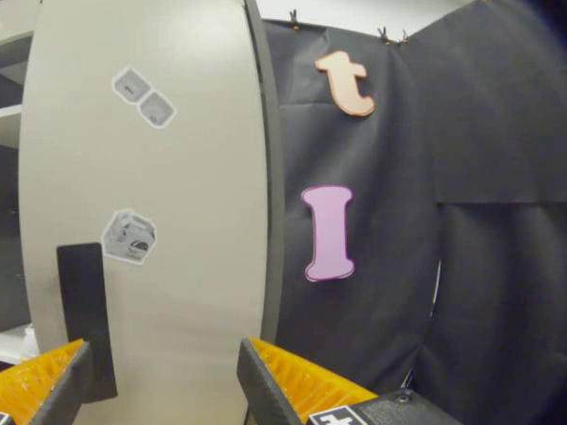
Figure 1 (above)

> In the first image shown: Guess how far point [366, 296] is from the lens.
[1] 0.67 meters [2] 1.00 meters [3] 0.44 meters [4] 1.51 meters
2
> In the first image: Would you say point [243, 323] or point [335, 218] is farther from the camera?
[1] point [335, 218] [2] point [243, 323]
1
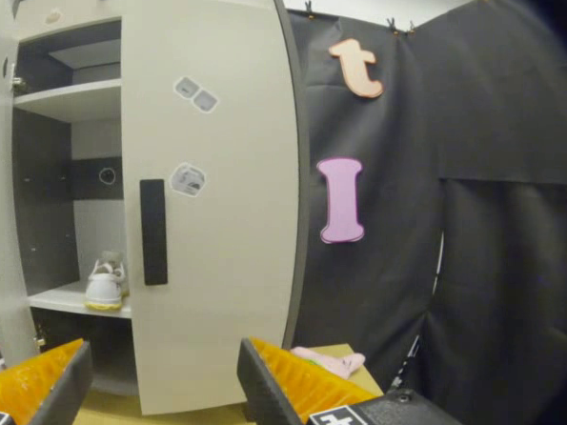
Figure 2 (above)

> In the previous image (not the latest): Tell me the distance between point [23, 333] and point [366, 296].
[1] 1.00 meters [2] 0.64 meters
1
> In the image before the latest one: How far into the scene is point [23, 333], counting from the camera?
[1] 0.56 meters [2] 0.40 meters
2
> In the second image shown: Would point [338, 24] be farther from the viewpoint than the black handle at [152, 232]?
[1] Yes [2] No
1
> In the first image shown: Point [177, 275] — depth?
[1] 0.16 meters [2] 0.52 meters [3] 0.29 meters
3
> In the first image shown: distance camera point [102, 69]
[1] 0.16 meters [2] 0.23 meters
2
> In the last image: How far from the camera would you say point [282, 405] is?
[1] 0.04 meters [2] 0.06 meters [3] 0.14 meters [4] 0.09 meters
4
